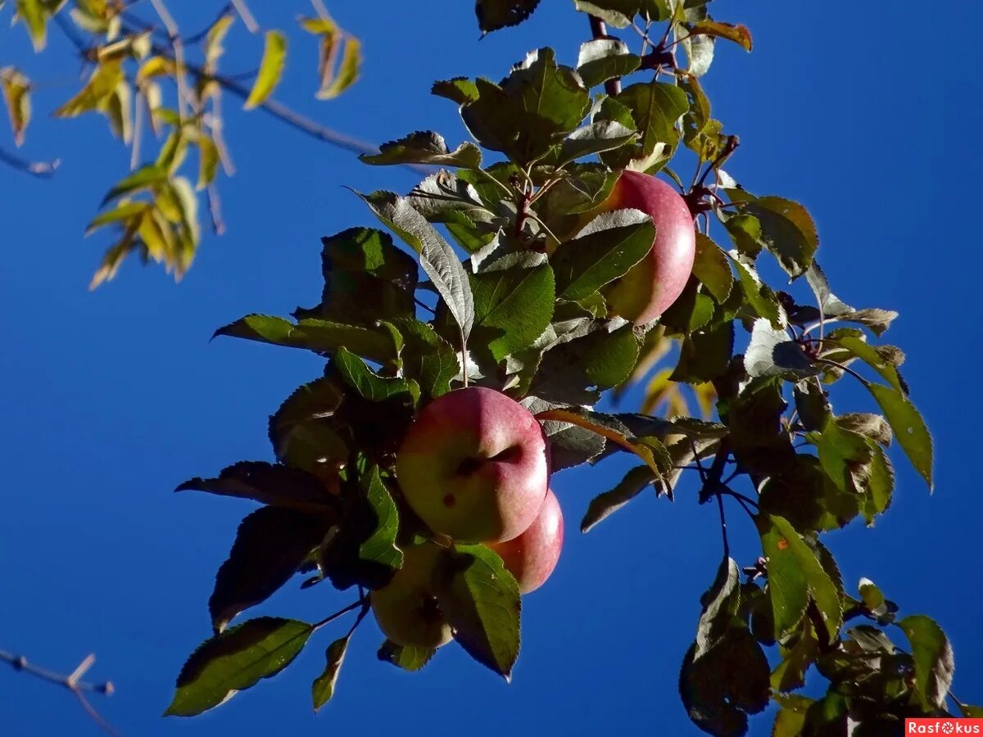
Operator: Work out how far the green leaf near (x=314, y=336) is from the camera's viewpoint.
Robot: About 71.3 cm.
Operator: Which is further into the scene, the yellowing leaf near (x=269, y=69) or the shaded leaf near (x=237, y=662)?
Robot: The yellowing leaf.
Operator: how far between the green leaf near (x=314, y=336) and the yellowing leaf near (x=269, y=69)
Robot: About 59.7 cm.
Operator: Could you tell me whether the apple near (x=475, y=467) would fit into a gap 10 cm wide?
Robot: Yes.
